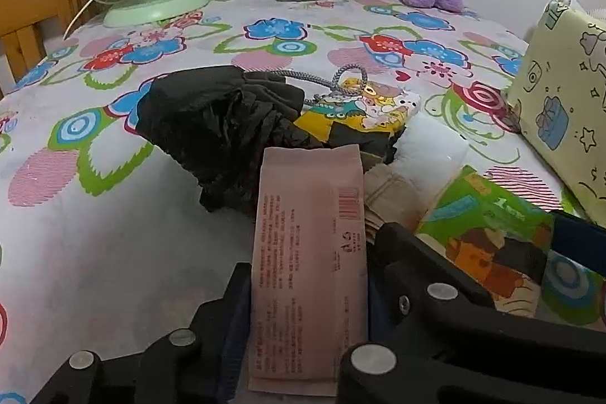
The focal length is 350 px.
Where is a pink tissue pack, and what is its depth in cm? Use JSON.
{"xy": [309, 270], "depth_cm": 10.9}
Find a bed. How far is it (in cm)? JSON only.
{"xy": [41, 231], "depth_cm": 13.8}
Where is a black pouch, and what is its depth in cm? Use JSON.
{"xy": [214, 125], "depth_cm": 13.0}
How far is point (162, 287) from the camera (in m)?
0.124
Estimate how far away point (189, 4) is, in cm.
43.5
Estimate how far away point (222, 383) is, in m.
0.068
